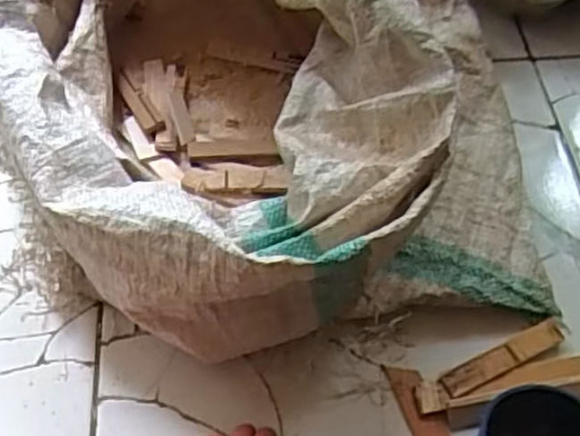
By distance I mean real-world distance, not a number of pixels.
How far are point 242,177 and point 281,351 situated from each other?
6.13 inches

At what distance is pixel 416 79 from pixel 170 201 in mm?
186

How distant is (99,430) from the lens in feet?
1.658

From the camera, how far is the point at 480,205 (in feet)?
1.908

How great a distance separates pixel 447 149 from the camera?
1.586 feet

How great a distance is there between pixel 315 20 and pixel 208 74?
11.1 cm

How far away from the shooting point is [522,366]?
1.709 feet

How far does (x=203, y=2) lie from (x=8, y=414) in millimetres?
450

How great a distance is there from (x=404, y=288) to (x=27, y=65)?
330mm

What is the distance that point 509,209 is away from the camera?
0.580 m

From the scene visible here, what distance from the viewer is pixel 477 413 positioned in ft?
1.641

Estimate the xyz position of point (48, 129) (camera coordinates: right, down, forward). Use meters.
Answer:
(-0.173, -0.063, 0.505)

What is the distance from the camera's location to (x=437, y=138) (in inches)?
18.69

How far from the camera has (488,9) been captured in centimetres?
71.0

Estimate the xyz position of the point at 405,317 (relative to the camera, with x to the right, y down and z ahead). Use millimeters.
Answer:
(83, 72, 536)

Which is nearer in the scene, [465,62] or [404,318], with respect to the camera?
[404,318]

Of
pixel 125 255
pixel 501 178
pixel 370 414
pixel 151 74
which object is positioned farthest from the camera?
pixel 151 74

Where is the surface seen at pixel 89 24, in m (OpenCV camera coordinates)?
(-0.175, -0.169, 0.615)

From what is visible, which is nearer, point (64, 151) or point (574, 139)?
point (64, 151)

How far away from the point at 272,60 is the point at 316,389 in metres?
0.320

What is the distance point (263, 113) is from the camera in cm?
64.9

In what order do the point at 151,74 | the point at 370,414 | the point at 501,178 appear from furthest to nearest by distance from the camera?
the point at 151,74, the point at 501,178, the point at 370,414

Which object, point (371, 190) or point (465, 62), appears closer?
point (371, 190)
